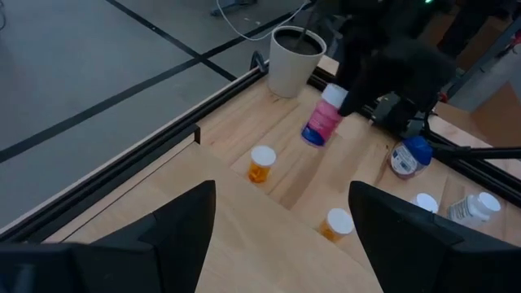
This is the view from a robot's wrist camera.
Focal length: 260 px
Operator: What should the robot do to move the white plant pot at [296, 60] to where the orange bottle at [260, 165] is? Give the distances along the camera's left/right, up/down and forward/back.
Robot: 8.1 centimetres left, then 23.2 centimetres down, then 13.3 centimetres back
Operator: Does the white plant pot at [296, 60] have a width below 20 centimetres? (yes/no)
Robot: yes
